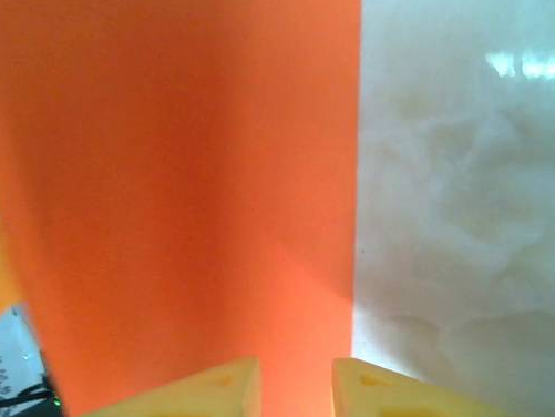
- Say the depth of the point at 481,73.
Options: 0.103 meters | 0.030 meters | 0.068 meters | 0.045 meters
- 0.068 meters
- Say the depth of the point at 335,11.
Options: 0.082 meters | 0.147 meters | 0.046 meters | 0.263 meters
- 0.082 meters
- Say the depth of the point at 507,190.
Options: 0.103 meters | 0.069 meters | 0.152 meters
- 0.069 meters
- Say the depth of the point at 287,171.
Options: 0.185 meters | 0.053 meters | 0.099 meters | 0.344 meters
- 0.099 meters
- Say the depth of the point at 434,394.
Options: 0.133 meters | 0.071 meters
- 0.071 meters
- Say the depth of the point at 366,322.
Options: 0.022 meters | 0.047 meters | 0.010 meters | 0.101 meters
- 0.101 meters
